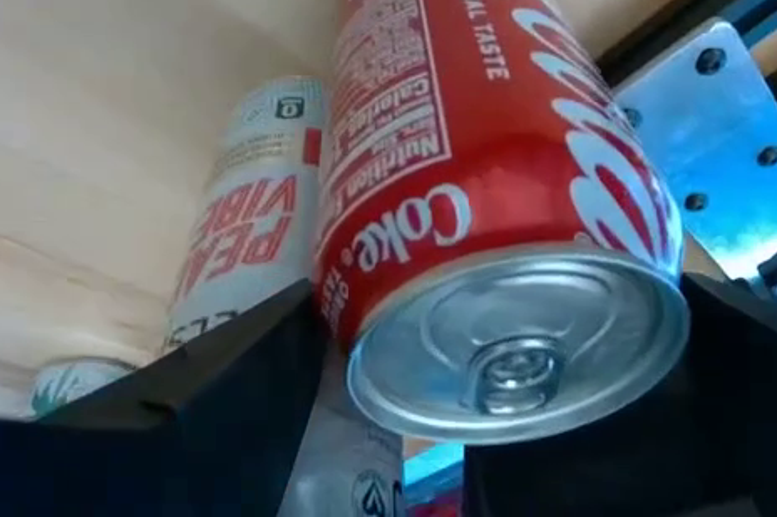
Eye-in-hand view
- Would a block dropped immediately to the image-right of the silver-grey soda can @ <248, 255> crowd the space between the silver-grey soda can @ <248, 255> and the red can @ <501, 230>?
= yes
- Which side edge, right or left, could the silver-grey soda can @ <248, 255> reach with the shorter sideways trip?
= left
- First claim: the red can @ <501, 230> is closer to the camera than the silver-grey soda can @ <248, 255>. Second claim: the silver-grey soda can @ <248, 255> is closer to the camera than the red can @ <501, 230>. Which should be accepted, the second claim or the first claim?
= the first claim
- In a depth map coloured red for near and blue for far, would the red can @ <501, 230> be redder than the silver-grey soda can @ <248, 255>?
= yes
